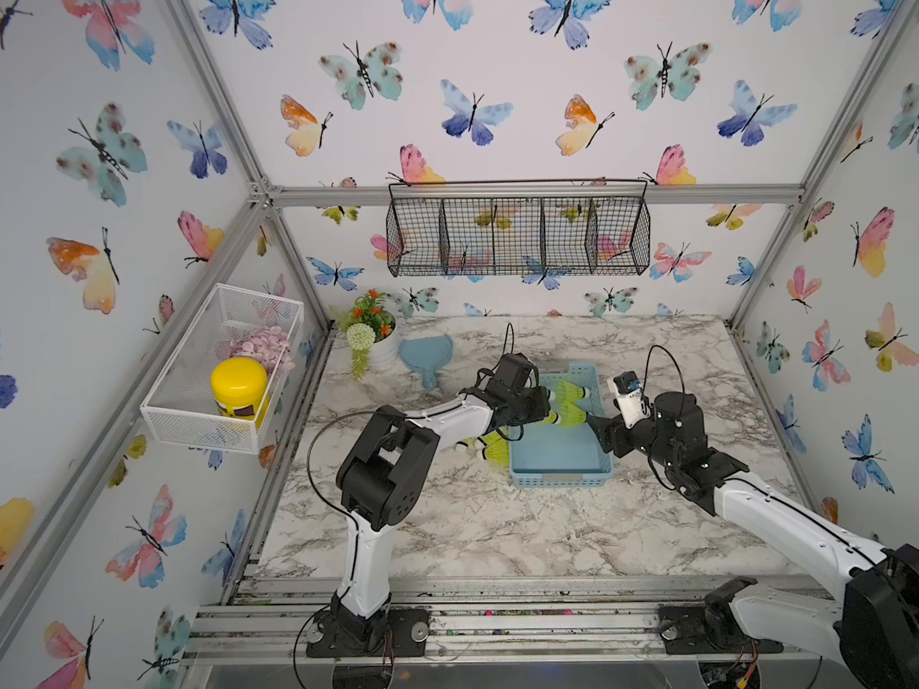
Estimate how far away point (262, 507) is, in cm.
94.8
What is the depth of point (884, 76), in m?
0.766
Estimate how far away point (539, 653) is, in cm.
74.0
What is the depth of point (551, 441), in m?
0.986
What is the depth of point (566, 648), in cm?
74.4
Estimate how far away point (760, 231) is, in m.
1.043
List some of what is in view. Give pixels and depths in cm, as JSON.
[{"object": "pink flower bundle", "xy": [271, 345], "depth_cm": 70.5}, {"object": "white pot with artificial plant", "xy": [369, 328], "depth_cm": 101.5}, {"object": "yellow lidded jar", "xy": [238, 385], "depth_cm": 64.1}]
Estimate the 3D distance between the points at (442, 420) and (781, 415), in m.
0.905
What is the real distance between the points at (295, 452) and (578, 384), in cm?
67.8
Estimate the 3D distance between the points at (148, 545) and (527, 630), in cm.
63.2
